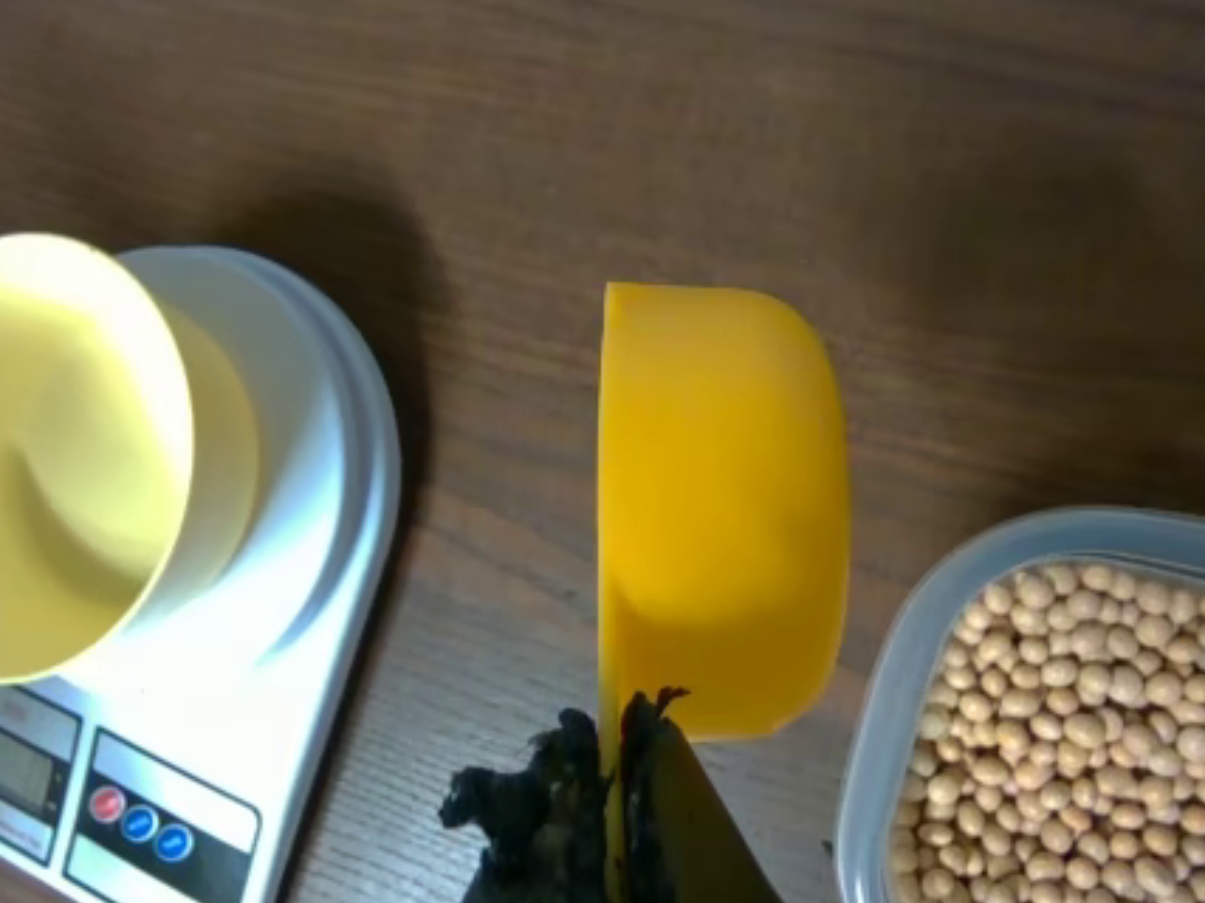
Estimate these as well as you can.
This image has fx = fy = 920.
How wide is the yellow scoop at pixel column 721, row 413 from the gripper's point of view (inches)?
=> 1.2 in.
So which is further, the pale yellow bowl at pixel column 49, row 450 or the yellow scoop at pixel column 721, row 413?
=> The pale yellow bowl.
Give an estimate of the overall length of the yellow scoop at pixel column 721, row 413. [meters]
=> 0.057 m.
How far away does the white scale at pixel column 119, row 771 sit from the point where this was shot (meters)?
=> 0.296 m.
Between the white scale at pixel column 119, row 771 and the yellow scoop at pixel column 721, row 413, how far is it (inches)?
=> 10.7 in.
